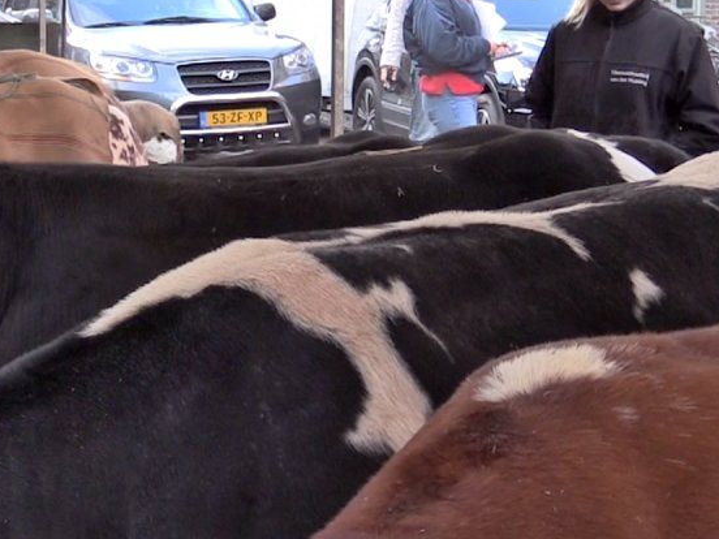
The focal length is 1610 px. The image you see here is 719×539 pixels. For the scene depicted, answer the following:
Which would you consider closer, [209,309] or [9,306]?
[209,309]

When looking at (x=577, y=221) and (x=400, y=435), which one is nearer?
(x=400, y=435)

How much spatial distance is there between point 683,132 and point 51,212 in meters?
2.82

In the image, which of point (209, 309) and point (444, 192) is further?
point (444, 192)

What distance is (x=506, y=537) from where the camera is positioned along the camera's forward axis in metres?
1.99

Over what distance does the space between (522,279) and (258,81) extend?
1191 cm

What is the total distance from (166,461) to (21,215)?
185 cm

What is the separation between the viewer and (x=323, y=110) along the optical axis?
17.1 m

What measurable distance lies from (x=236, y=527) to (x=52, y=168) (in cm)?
214

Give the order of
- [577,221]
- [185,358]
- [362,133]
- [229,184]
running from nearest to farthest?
[185,358], [577,221], [229,184], [362,133]

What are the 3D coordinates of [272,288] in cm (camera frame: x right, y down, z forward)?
(-17, 4, 316)

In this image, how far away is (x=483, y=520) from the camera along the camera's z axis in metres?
2.01

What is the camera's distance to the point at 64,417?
9.43 feet

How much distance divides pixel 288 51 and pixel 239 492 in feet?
42.8

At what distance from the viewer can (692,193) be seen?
4230 millimetres

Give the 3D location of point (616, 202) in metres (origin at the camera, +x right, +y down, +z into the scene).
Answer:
(0.64, -0.17, 4.08)

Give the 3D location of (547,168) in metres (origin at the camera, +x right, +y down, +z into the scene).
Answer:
(0.57, -0.31, 4.97)

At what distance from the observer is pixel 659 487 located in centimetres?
211

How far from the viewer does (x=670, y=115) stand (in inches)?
249

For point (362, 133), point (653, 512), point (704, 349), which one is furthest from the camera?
point (362, 133)

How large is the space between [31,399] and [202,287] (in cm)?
41

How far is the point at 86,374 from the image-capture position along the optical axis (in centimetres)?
295

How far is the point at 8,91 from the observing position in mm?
6668
